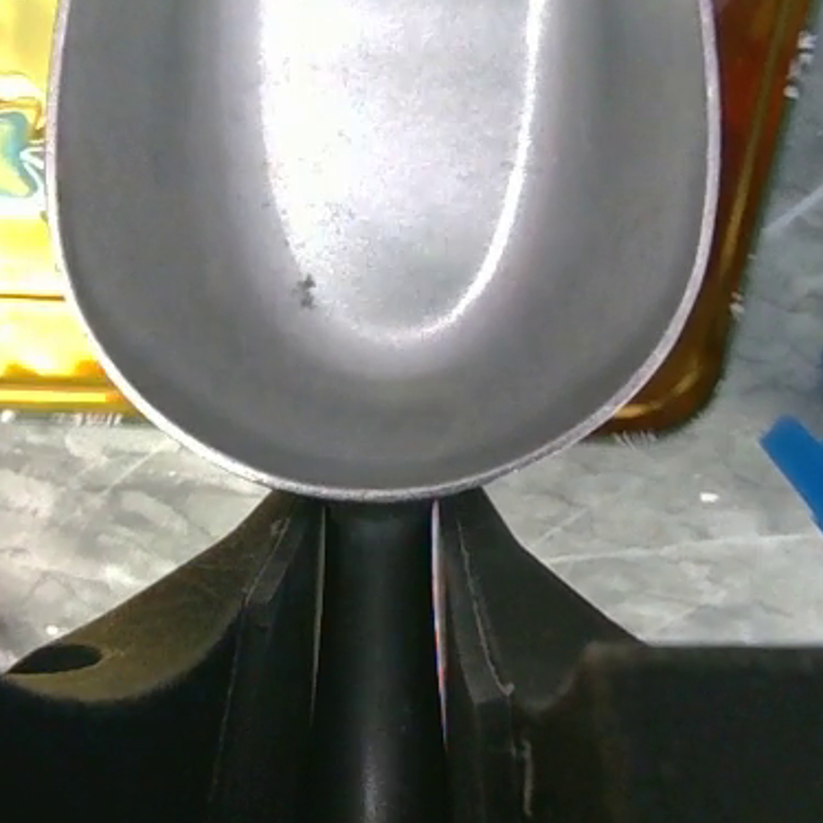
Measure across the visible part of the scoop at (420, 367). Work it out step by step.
Actual size ≈ 6.7 cm
Edges: (104, 367), (652, 367)
Size in the image = 652 - 104 = 548 px
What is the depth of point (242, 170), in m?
0.142
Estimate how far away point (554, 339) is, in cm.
13.7
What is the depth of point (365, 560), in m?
0.117
